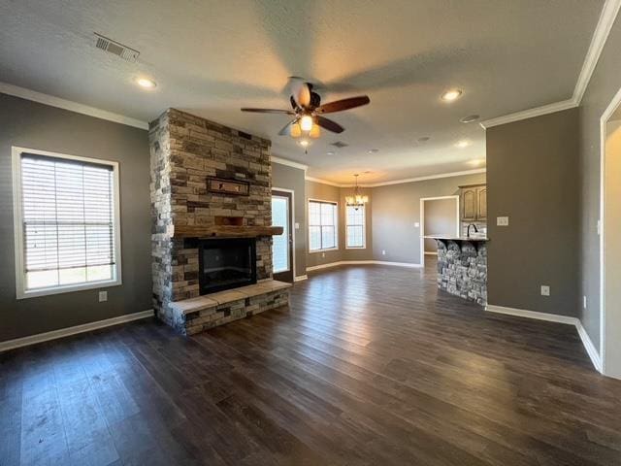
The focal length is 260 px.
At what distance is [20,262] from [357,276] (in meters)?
6.10

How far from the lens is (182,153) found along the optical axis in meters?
3.56

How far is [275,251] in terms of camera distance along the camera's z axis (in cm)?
596

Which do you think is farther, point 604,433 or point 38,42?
point 38,42

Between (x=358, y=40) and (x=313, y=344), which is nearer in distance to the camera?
(x=358, y=40)

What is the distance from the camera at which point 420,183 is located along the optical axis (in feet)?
27.2

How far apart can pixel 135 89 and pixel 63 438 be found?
3238mm

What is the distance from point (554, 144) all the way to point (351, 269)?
551 cm

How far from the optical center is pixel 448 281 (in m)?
5.01

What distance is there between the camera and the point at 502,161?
382 centimetres

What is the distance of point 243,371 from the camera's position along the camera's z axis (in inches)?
94.6

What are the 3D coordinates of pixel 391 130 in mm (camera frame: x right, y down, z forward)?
(1316, -1662, 4223)

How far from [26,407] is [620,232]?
192 inches

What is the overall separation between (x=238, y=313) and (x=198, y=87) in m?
2.93

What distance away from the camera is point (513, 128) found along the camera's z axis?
372cm

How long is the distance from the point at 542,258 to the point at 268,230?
13.1ft

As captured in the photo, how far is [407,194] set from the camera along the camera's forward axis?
28.1 ft

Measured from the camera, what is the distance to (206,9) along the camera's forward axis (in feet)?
6.12

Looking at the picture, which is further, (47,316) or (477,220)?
(477,220)

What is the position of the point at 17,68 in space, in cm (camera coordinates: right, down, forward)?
(-285, -160, 254)

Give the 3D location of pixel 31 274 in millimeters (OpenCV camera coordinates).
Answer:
(-3267, 483, 3045)

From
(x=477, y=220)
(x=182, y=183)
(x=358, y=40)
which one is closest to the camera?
(x=358, y=40)

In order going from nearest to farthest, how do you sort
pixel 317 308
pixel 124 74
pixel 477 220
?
pixel 124 74 < pixel 317 308 < pixel 477 220
